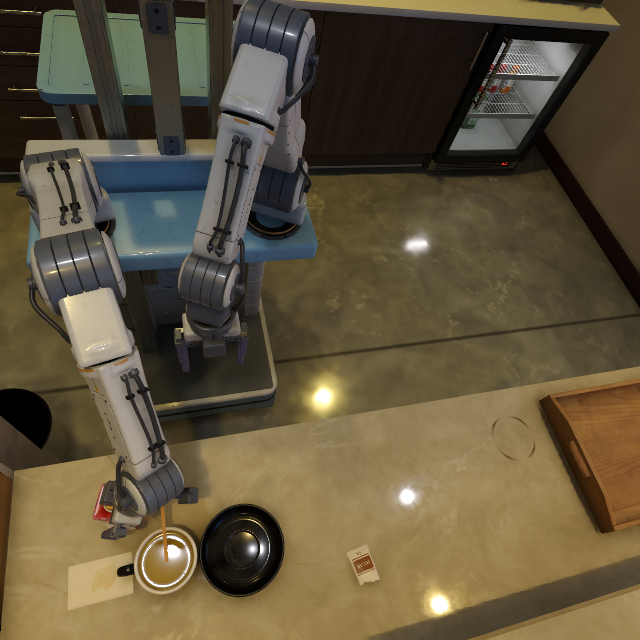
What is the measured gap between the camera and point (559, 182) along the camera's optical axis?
2969 mm

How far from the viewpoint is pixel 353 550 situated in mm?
913

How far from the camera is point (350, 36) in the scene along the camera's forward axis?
6.453ft

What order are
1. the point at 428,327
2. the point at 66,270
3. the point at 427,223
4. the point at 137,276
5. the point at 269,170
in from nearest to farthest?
1. the point at 66,270
2. the point at 269,170
3. the point at 137,276
4. the point at 428,327
5. the point at 427,223

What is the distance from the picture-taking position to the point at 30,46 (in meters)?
1.730

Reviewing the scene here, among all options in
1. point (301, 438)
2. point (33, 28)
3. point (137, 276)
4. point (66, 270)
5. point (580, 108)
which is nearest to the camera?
point (66, 270)

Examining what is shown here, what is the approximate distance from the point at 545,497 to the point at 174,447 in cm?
81.5

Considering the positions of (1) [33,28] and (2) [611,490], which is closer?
(2) [611,490]

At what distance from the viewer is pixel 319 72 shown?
6.812 ft

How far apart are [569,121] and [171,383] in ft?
9.161

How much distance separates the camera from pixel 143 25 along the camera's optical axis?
2.293 feet

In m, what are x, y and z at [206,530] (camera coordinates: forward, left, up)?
(0.863, 0.210, -0.389)

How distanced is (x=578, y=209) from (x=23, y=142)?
2.992 m

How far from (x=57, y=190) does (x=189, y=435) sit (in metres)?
1.288

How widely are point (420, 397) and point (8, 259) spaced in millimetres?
1874

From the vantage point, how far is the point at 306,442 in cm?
100.7

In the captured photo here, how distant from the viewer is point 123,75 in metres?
1.004

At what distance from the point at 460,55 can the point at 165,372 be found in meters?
1.918

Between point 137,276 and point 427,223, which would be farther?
point 427,223

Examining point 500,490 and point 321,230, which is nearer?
point 500,490

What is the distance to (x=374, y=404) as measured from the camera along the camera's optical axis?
6.448 ft

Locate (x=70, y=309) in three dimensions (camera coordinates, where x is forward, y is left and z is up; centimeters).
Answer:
(52.0, 27.8, 1.2)

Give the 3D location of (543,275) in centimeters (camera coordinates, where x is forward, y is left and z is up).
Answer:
(252.9, -121.1, 24.1)
